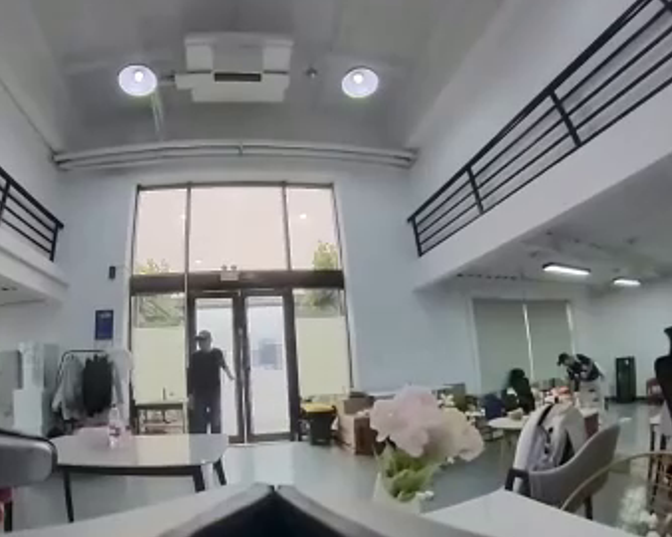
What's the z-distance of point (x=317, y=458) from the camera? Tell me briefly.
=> That's 327 cm.
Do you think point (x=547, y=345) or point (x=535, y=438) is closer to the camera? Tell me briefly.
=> That would be point (x=535, y=438).
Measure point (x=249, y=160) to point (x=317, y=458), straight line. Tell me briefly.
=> Somewhere around 474 cm.
